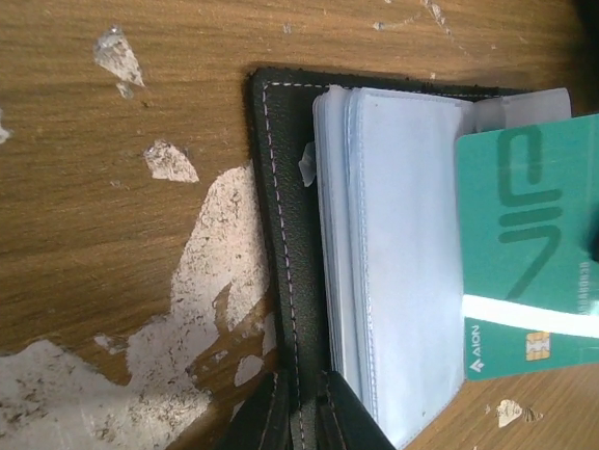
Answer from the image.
The black card holder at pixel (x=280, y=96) vs. the teal credit card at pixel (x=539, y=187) — which is nearer the gripper?
1) the black card holder
2) the teal credit card
Answer: 1) the black card holder
